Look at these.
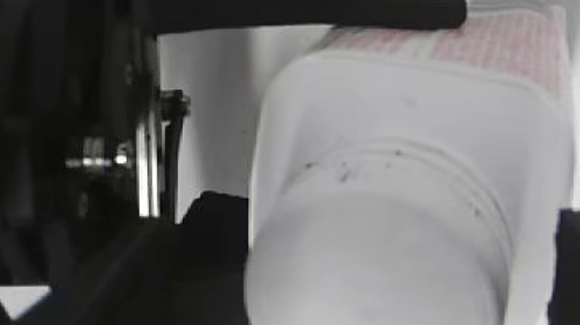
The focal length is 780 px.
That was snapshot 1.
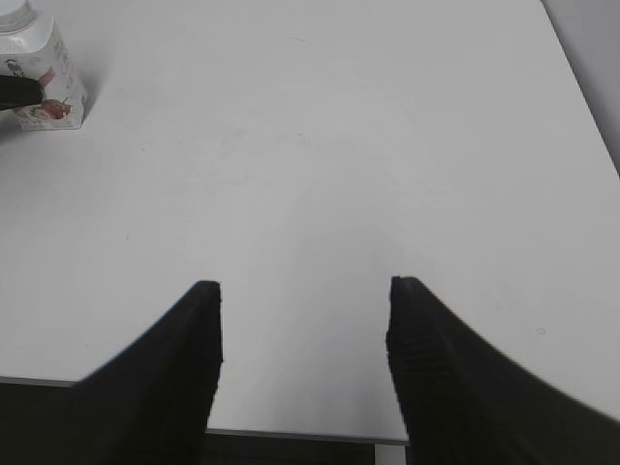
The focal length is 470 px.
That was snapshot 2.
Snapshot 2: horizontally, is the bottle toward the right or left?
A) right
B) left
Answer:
B
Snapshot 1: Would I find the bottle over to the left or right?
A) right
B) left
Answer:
A
